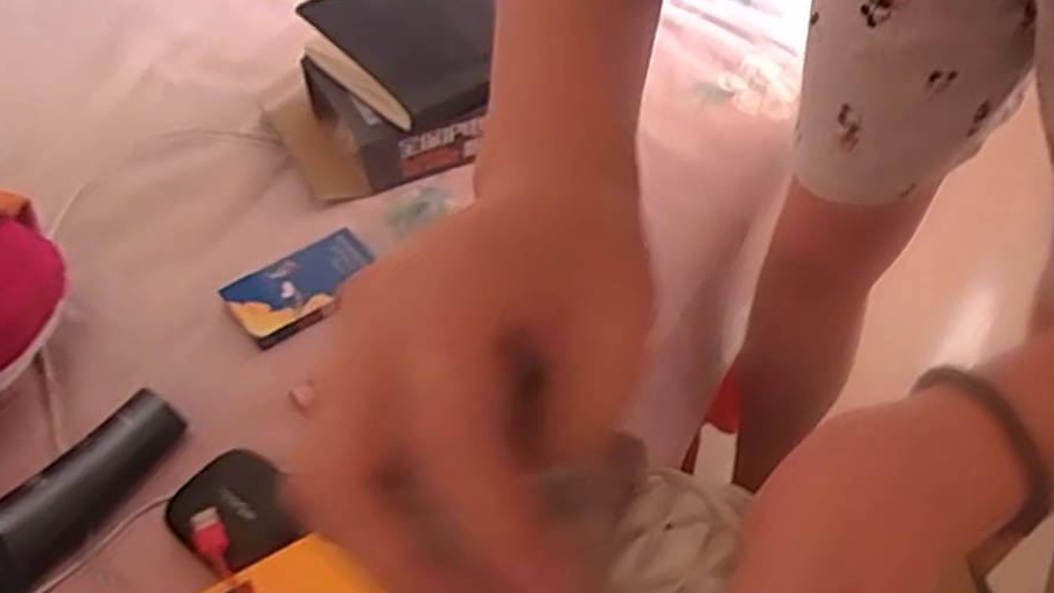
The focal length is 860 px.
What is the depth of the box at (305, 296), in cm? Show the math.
Edges: (235, 323), (371, 249)
Physical size ≈ 10.9 cm
Apparent size = √((371 - 235)² + (323 - 249)²) = 155 px
Depth = focal length · physical size / apparent size = 860 · 10.9 / 155 = 60.5 cm
